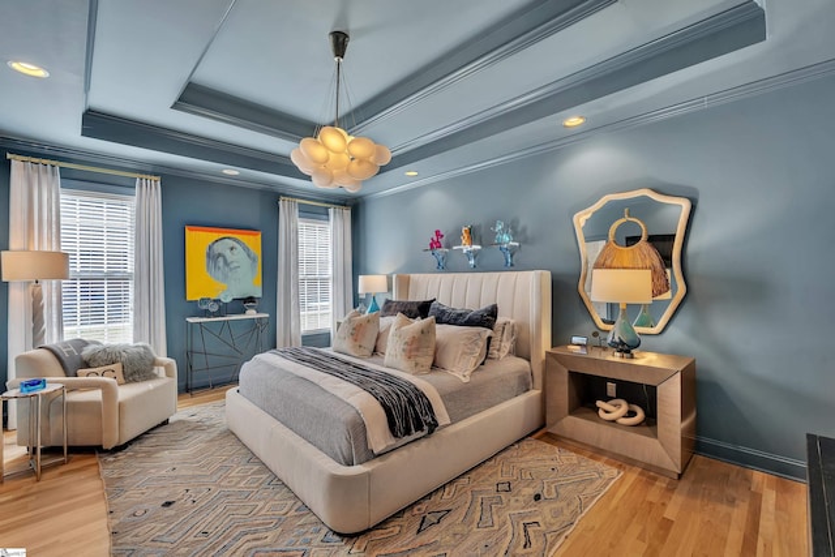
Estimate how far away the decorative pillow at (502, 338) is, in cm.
332.2
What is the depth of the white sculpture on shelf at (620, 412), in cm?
290.2
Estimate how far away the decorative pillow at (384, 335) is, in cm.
339.3
